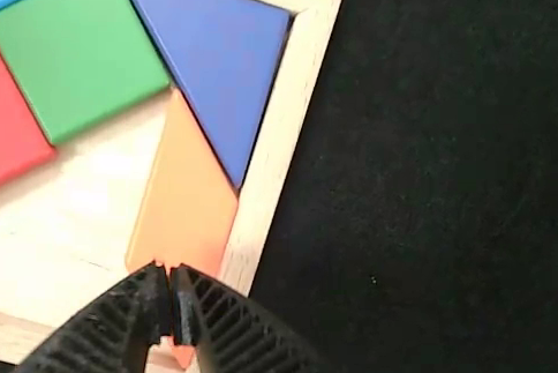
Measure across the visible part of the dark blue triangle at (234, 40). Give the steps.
Actual size ≈ 3.6 cm
Edge pixels: (172, 74), (288, 11)
Size in pixels = sqrt((288 - 172)^2 + (74 - 11)^2) = 132 px
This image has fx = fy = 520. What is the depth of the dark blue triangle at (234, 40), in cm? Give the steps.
Distance = focal length * actual size / size in pixels = 520 * 3.6 / 132 = 14.2 cm
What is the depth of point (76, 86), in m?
0.14
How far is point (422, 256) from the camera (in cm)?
15.6
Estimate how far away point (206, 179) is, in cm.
14.4
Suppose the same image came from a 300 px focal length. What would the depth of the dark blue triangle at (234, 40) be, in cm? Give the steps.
Distance = focal length * actual size / size in pixels = 300 * 3.6 / 132 = 8.2 cm
